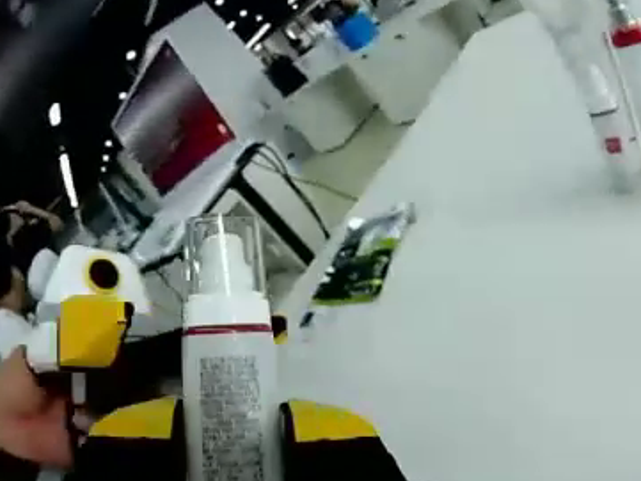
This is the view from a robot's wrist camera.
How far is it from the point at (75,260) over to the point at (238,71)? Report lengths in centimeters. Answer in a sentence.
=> A straight line from the point at (75,260) to the point at (238,71) would be 447.3 cm long.
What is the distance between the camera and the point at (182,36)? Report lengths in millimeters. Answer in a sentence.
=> The camera is separated from the point at (182,36) by 3887 mm.
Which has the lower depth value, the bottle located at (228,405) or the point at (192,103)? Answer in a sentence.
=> Between the bottle located at (228,405) and the point at (192,103), the one more in the foreground is the bottle located at (228,405).
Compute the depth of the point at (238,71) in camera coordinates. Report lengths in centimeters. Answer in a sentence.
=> The point at (238,71) has a depth from the camera of 411.3 cm.
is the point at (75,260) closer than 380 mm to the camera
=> yes
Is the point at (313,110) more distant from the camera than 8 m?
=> no
